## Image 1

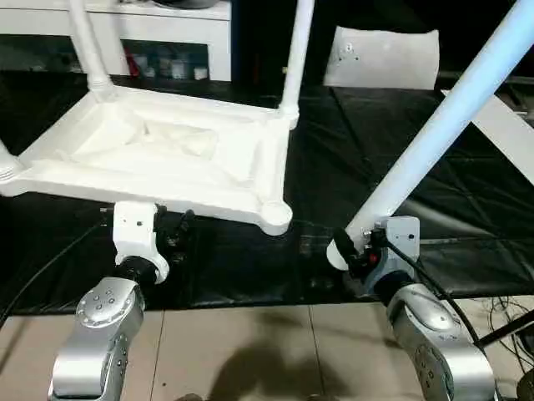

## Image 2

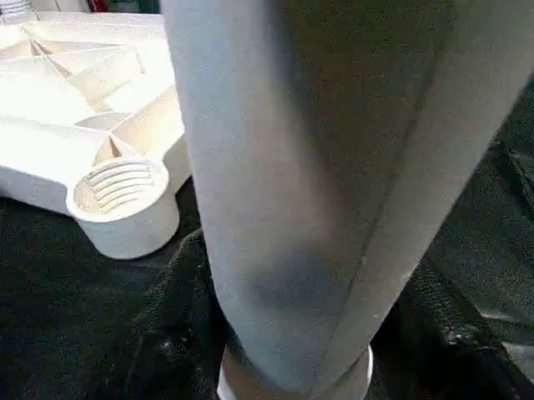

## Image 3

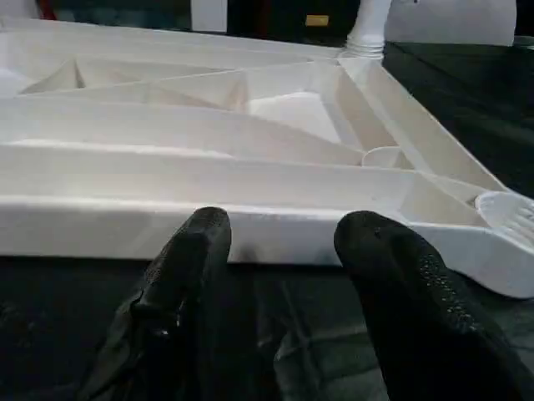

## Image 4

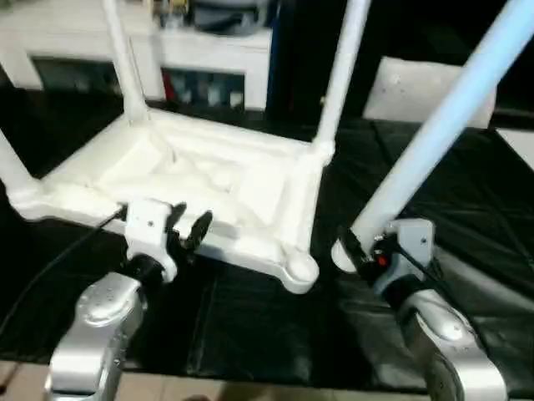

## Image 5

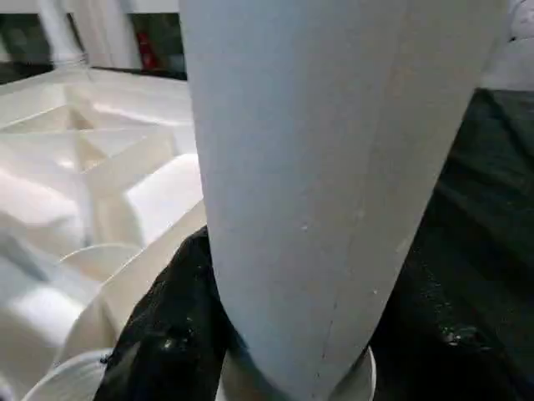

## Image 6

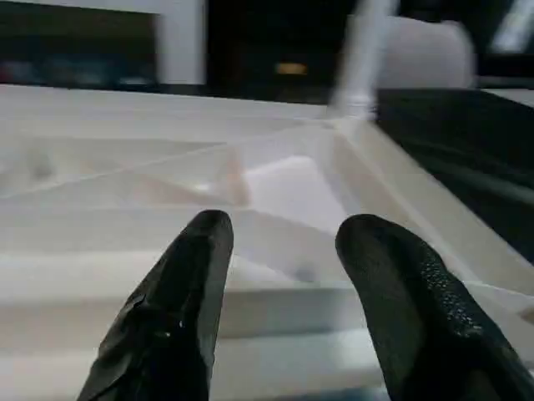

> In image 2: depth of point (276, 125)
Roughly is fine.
4 cm
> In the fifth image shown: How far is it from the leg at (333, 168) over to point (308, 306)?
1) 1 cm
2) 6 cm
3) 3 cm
3
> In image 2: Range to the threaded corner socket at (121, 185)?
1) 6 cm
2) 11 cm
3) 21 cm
3
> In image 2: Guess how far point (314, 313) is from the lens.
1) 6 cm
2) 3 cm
1
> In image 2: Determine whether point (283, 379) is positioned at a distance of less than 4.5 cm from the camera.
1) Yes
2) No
2
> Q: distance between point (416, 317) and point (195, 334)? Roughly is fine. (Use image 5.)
4 cm
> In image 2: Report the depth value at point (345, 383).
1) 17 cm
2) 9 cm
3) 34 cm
2
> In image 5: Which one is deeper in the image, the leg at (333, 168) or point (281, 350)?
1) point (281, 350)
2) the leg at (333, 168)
1
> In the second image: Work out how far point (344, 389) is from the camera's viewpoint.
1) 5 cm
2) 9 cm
2
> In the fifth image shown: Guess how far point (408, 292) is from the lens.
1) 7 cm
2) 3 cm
1
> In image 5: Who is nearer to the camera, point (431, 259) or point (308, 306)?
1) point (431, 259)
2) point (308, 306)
2
